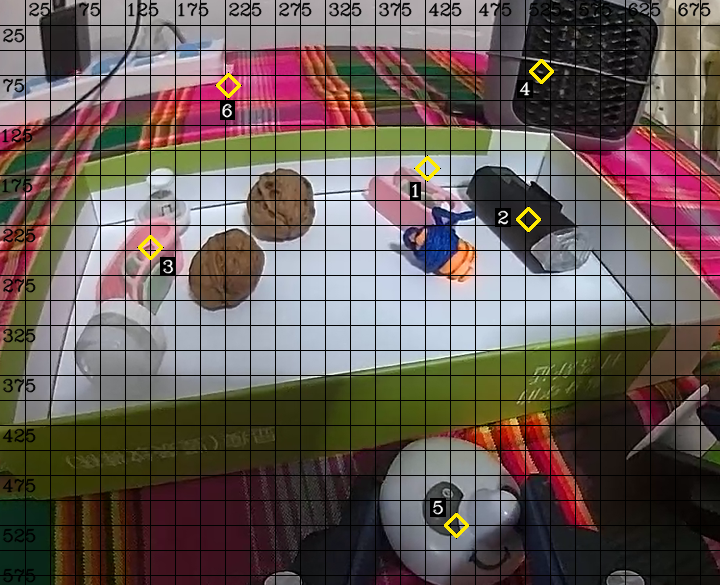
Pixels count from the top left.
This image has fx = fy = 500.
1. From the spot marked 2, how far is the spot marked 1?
6.3 cm.
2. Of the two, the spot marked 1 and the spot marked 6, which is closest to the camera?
The spot marked 1.
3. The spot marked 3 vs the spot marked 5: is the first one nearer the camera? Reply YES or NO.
NO.
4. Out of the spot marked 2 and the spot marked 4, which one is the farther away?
The spot marked 4.
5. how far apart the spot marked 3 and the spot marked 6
26.0 cm.
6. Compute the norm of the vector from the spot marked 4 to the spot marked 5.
28.1 cm.
